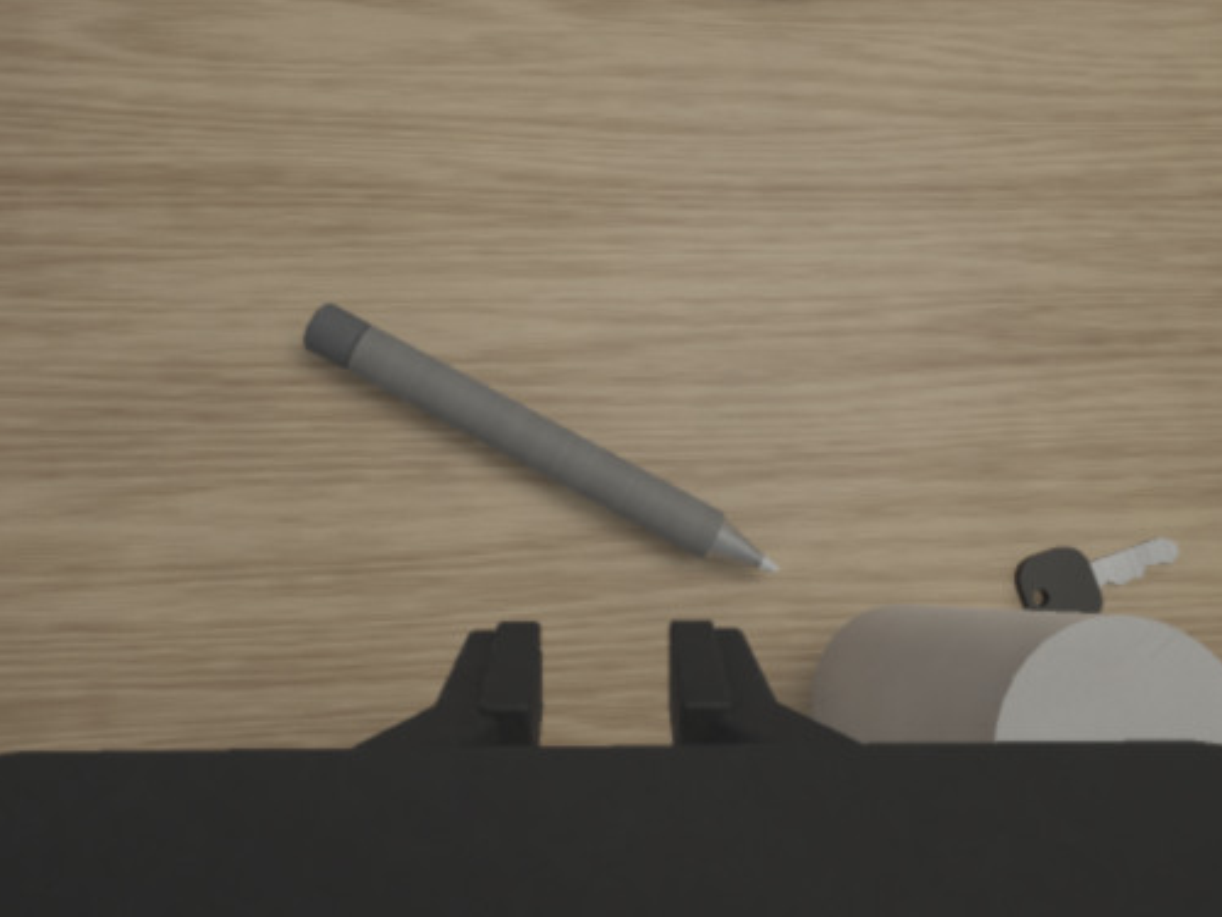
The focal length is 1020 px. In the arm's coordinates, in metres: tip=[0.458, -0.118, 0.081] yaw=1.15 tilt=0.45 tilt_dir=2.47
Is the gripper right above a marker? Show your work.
Marker: at (529, 436)
Spot straight below the gripper: (557, 635)
Gap right in the image: about -0.007 m
Gap up in the image: about 0.043 m
Image right, in the arm's axes = (cos(yaw), sin(yaw)) = (cos(1.15), sin(1.15)) = (0.408, 0.913)
Image up, in the arm's axes = (-sin(yaw), cos(yaw)) = (-0.913, 0.408)
Move = gap right * image right + gap up * image up = -0.007 * (0.408, 0.913) + 0.043 * (-0.913, 0.408) = (-0.042, 0.011) m
New position = tip + move = (0.458, -0.118) + (-0.042, 0.011) = (0.416, -0.107) m
Length of the move = sqrt((-0.042)^2 + 0.011^2) = 0.043 m
Lined up (within 0.02 m)? 0.043 >= 0.02, so no
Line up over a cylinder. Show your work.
Cylinder: at (1025, 681)
Spot straight below the gripper: (557, 635)
Gap right in the image: about 0.064 m
Gap up in the image: about -0.003 m
Image right, in the arm's axes = (cos(yaw), sin(yaw)) = (cos(1.15), sin(1.15)) = (0.408, 0.913)
Image up, in the arm's axes = (-sin(yaw), cos(yaw)) = (-0.913, 0.408)
Move = gap right * image right + gap up * image up = 0.064 * (0.408, 0.913) + (-0.003) * (-0.913, 0.408) = (0.029, 0.057) m
New position = tip + move = (0.458, -0.118) + (0.029, 0.057) = (0.487, -0.061) m
Length of the move = sqrt(0.029^2 + 0.057^2) = 0.064 m
Lined up before moving (within 0.02 m)? 0.064 >= 0.02, so no
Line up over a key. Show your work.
Key: at (1083, 575)
Spot straight below the gripper: (557, 635)
Gap right in the image: about 0.125 m
Gap up in the image: about 0.013 m
Image right, in the arm's axes = (cos(yaw), sin(yaw)) = (cos(1.15), sin(1.15)) = (0.408, 0.913)
Image up, in the arm's axes = (-sin(yaw), cos(yaw)) = (-0.913, 0.408)
Move = gap right * image right + gap up * image up = 0.125 * (0.408, 0.913) + 0.013 * (-0.913, 0.408) = (0.039, 0.119) m
New position = tip + move = (0.458, -0.118) + (0.039, 0.119) = (0.497, 0.001) m
Length of the move = sqrt(0.039^2 + 0.119^2) = 0.125 m
Lined up before moving (within 0.02 m)? 0.125 >= 0.02, so no
